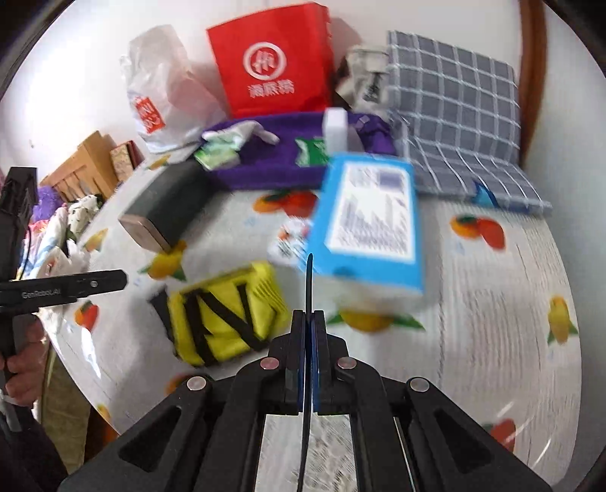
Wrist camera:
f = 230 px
Along the camera's viewing axis, the spot at pixel (392, 123) is 0.311 m out.
Along the camera's viewing axis, the thin dark strip @ (309, 273) is 0.135 m out.
Along the camera's viewing axis, the spot at pixel (452, 242) is 0.225 m out.
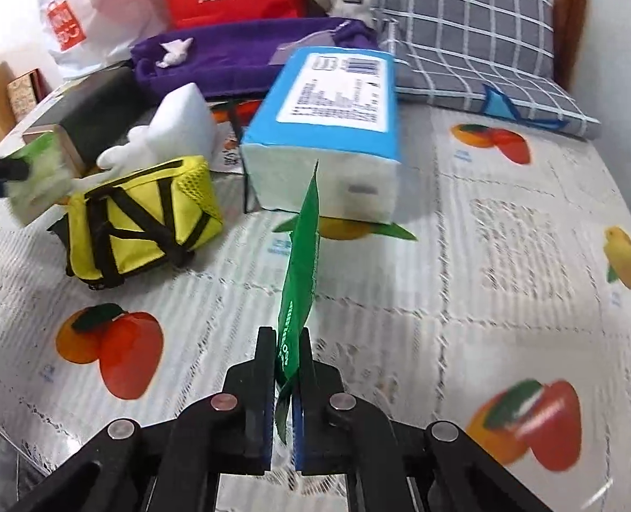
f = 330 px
Along the camera's viewing axis, the fruit-printed plastic tablecloth @ (516, 221) is 0.208 m out.
Along the camera's viewing axis, the white plush toy @ (174, 119) is 0.205 m out.
Along the camera's viewing axis, the spot at pixel (416, 67) is 0.303 m out.
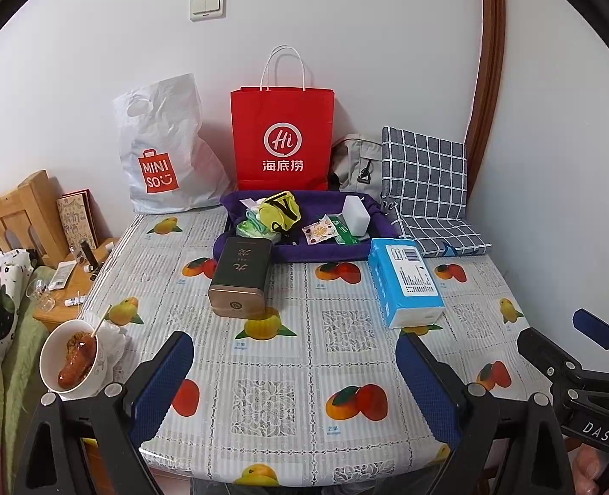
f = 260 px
Along the camera's viewing axis, the yellow cloth @ (277, 215) is 0.486 m out.
Along the camera's viewing axis, the white sponge block @ (356, 215) is 0.518 m out.
Along the camera's viewing axis, the red paper bag @ (284, 136) is 0.562 m out.
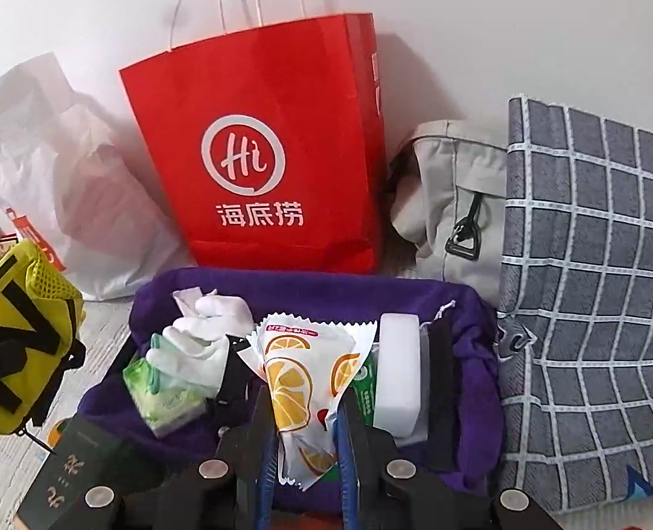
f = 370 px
Along the camera's viewing axis, the purple bin @ (312, 286) is 0.374 m out.
Along the camera's viewing axis, the white block @ (398, 369) is 0.242 m out.
Along the camera's viewing axis, the red Haidilao paper bag @ (264, 158) is 0.333 m out.
